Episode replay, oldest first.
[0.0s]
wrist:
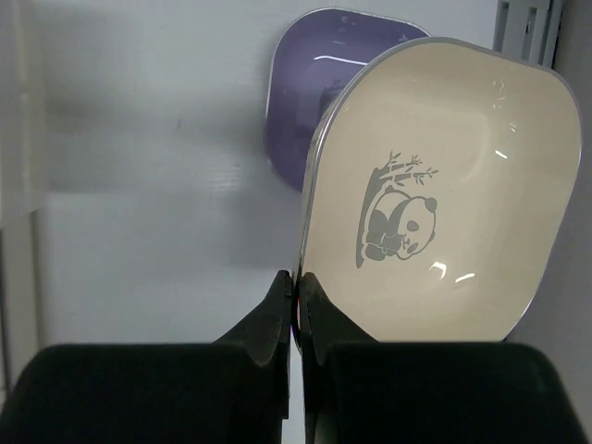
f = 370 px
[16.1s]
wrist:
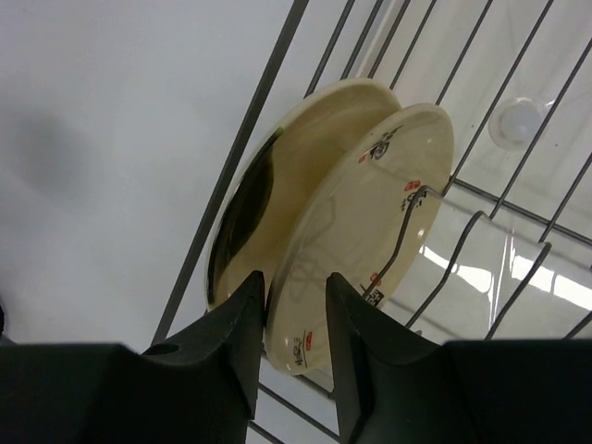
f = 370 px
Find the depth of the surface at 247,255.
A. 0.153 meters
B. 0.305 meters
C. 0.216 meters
A.
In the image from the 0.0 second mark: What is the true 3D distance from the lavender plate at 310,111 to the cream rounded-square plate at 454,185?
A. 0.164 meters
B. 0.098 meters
A.
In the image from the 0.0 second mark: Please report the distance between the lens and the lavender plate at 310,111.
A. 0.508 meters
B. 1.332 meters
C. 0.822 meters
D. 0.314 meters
D.
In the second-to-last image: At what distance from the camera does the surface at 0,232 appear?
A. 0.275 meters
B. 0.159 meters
A.
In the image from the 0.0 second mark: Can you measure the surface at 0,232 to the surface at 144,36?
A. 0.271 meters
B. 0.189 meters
B.
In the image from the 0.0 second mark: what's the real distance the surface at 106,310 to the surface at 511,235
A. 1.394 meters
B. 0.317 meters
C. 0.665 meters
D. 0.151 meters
B.
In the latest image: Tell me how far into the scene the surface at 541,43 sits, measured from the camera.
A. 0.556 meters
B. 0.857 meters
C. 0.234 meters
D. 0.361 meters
C.
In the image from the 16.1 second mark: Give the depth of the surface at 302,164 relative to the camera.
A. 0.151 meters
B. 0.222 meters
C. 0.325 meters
A.
